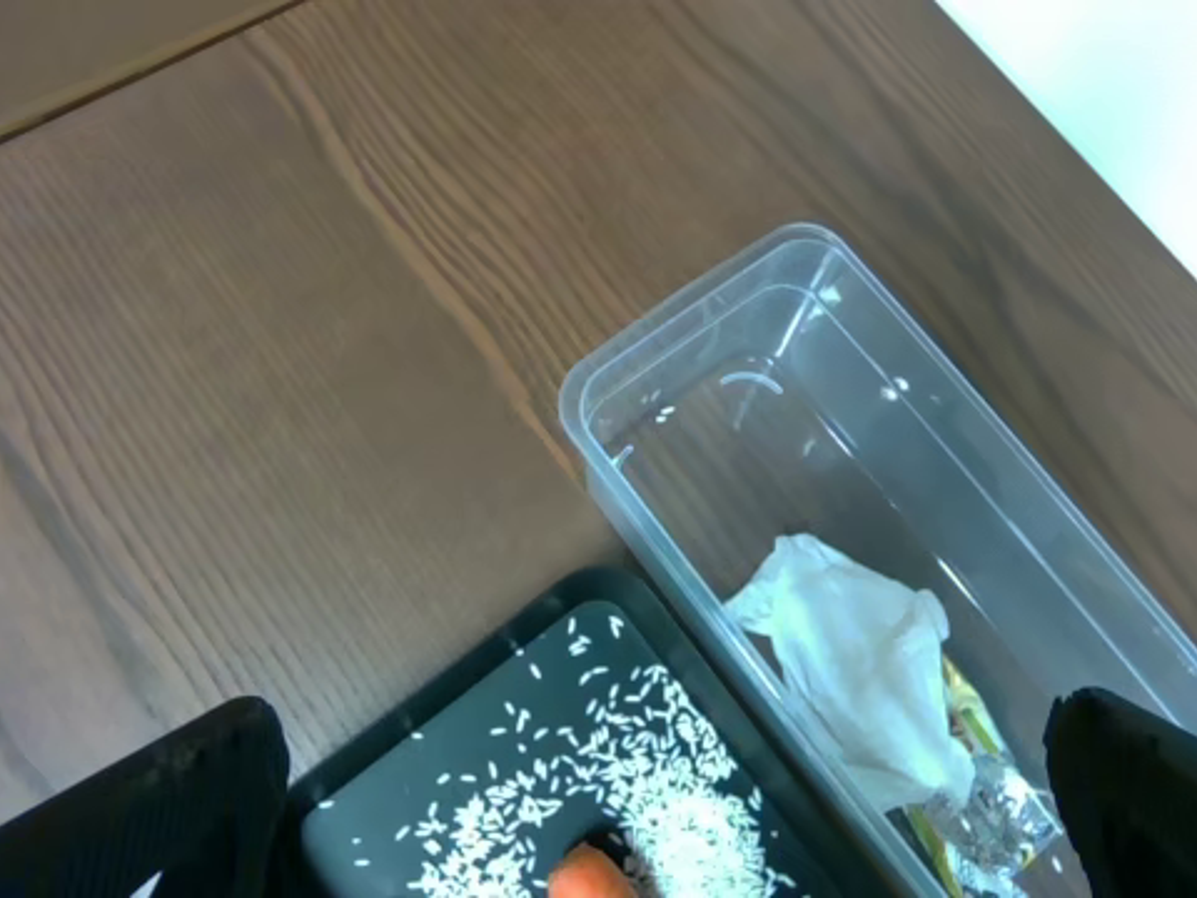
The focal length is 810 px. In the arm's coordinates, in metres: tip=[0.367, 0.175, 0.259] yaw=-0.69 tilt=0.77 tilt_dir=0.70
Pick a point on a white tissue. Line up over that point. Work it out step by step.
White tissue: at (854, 627)
Going straight down, the gripper lands at: (560, 706)
Error right in the image ≈ 0.126 m
Error up in the image ≈ 0.034 m
Image right, in the arm's axes = (cos(yaw), sin(yaw)) = (cos(-0.69), sin(-0.69)) = (0.771, -0.637)
Image up, in the arm's axes = (-sin(yaw), cos(yaw)) = (0.637, 0.771)
Move = error right * image right + error up * image up = 0.126 * (0.771, -0.637) + 0.034 * (0.637, 0.771) = (0.119, -0.054) m
New position = tip + move = (0.367, 0.175) + (0.119, -0.054) = (0.486, 0.121) m
Length of the move = sqrt(0.119^2 + (-0.054)^2) = 0.131 m
Lined up to begin with (within 0.02 m)? 0.131 >= 0.02, so no
